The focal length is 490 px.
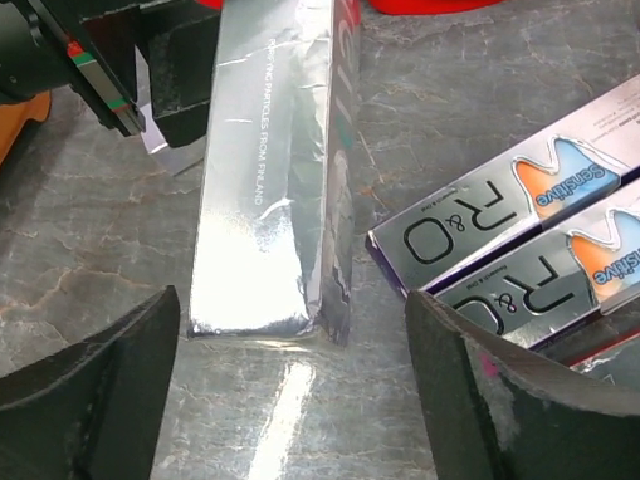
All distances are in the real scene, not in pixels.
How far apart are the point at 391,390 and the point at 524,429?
226 millimetres

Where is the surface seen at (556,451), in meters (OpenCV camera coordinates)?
(0.032, 0.029, 0.067)

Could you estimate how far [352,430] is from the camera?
290mm

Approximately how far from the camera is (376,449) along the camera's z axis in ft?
0.933

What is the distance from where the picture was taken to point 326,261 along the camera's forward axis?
0.419 ft

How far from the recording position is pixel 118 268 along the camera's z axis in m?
0.363

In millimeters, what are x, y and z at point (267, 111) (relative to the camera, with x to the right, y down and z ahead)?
(-15, -37, 140)

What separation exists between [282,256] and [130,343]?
1.65 inches

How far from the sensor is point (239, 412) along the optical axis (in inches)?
12.11

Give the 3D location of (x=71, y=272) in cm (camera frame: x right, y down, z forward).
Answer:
(-19.3, 2.5, 37.2)

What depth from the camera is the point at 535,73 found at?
1.135 ft

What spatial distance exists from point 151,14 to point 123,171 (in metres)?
0.205

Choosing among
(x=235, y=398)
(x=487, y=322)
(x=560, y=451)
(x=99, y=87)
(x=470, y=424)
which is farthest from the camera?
(x=235, y=398)

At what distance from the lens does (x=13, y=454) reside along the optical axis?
6.2 cm

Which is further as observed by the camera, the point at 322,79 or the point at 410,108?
the point at 410,108

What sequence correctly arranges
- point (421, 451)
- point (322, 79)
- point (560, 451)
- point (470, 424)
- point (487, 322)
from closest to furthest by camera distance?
1. point (560, 451)
2. point (470, 424)
3. point (322, 79)
4. point (487, 322)
5. point (421, 451)

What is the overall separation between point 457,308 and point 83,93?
20.2cm

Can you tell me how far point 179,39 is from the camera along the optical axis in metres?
0.203

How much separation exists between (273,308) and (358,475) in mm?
200

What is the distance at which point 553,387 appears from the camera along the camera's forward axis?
0.261 ft

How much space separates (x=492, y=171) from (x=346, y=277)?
0.170 m

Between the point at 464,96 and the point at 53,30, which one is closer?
the point at 53,30

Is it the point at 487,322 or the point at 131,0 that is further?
the point at 487,322
